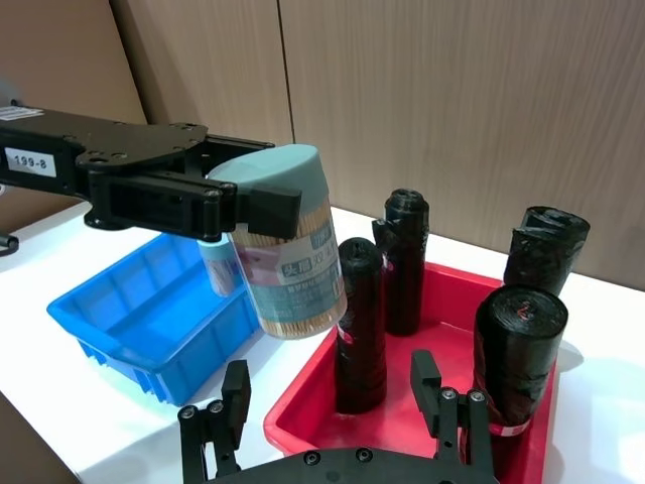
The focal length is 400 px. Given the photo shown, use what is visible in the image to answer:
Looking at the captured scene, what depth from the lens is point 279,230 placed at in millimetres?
148

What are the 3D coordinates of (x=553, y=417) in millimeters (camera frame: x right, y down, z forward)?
(204, 153, 343)

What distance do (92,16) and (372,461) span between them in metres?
0.880

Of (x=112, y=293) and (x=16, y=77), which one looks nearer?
(x=112, y=293)

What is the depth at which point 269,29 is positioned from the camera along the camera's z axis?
1.915 feet

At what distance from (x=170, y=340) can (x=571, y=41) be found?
523 mm

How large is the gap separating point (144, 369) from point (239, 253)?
220mm

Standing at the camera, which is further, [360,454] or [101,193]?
[101,193]

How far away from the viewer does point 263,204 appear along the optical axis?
143mm

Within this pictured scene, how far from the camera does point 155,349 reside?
1.447 ft

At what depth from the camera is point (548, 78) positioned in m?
0.410

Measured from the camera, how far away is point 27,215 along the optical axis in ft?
2.366

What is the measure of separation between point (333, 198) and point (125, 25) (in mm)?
535

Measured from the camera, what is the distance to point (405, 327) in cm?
41.9

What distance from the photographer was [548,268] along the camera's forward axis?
308 millimetres

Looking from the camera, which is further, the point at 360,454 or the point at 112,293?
the point at 112,293

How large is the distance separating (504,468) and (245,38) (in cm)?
63.7

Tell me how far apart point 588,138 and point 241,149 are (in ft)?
1.297

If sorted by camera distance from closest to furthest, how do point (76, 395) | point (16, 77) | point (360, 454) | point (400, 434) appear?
point (360, 454) < point (400, 434) < point (76, 395) < point (16, 77)

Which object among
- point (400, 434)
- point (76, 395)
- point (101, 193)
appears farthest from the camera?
point (76, 395)

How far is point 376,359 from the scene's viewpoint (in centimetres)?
32.6

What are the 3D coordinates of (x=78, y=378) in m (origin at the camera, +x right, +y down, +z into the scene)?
(-0.256, 0.144, 0.416)

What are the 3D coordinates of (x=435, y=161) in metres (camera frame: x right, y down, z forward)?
(0.155, -0.109, 0.534)
